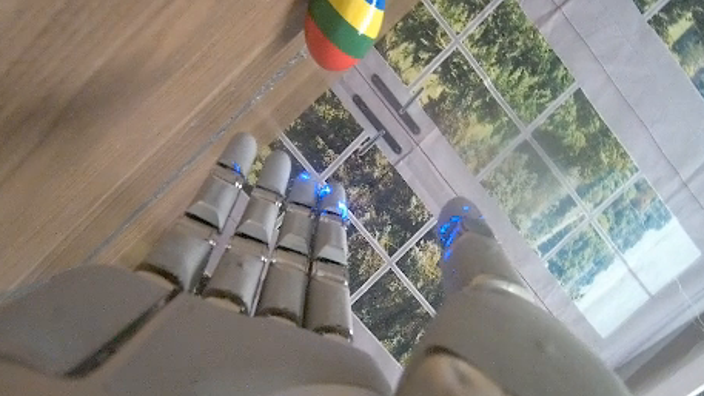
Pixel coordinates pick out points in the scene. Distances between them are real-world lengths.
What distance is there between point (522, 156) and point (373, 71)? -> Around 31.3 centimetres
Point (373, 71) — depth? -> Around 64.6 centimetres
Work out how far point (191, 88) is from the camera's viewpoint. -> Around 25.2 centimetres
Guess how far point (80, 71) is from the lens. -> Around 15.9 centimetres
